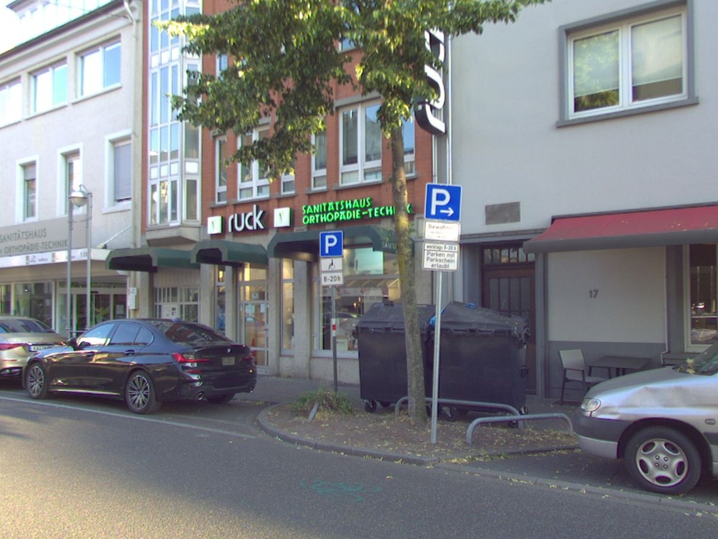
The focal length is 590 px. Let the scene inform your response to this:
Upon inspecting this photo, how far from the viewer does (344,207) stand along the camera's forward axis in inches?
483

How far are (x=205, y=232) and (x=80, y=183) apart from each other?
19.1 feet

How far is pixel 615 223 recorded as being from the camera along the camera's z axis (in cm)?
894

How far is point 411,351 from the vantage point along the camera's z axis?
846 cm

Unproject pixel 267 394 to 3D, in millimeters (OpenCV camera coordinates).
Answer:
(-1734, 2308, 11140)

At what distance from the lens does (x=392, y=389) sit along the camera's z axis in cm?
870

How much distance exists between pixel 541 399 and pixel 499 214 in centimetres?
321

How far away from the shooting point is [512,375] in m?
7.83

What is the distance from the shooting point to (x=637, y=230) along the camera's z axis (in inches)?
314

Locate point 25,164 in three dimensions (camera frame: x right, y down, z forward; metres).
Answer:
(-11.08, -3.37, 19.57)

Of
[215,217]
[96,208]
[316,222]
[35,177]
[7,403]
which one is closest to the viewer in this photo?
[7,403]

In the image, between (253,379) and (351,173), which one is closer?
(253,379)

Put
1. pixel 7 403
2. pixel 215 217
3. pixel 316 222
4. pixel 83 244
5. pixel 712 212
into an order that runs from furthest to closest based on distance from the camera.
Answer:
pixel 83 244, pixel 215 217, pixel 316 222, pixel 7 403, pixel 712 212

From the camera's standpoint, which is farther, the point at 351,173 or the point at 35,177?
the point at 35,177

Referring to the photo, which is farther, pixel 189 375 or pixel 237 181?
pixel 237 181

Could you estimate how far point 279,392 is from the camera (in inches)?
447

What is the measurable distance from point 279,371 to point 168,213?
16.4ft

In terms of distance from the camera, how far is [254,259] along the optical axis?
13.1 meters

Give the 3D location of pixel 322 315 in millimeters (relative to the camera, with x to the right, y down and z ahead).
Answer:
(-830, 1010, 13293)

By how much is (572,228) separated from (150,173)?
35.6ft

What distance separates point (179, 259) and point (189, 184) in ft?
8.13

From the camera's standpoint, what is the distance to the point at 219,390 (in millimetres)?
8694

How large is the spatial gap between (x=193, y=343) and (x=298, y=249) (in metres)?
3.96
